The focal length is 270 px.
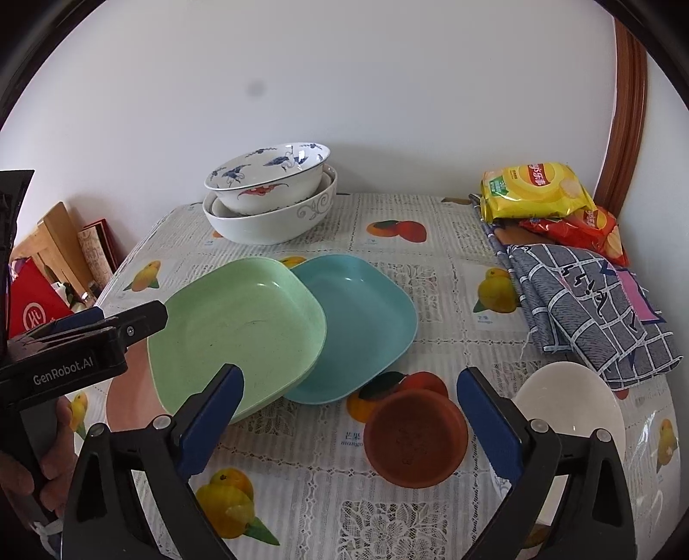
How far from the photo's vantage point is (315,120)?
14.76 inches

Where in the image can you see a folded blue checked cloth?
(586, 310)

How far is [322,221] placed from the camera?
386mm

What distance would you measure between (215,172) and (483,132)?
447 millimetres

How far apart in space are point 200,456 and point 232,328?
166 mm

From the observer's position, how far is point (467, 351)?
0.23 meters

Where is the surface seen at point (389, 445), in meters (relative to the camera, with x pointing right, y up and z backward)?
(0.028, -0.104, -0.160)

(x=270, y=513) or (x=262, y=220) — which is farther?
(x=262, y=220)

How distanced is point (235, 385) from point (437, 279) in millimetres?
249

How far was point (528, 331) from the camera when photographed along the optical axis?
0.771 feet

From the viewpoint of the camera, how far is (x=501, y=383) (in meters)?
0.20

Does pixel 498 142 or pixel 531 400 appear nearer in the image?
pixel 531 400

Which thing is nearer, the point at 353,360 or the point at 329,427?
the point at 329,427

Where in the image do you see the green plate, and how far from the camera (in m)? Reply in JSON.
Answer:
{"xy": [241, 332], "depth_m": 0.215}

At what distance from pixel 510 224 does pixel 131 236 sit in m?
0.89

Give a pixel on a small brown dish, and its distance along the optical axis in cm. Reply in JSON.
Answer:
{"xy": [414, 440], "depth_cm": 16.6}

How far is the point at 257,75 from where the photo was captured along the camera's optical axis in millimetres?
313

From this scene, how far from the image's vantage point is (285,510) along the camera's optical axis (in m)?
0.14

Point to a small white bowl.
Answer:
(569, 401)

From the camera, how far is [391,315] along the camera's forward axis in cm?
24.6

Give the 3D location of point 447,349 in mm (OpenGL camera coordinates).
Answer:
(90, -52, -231)
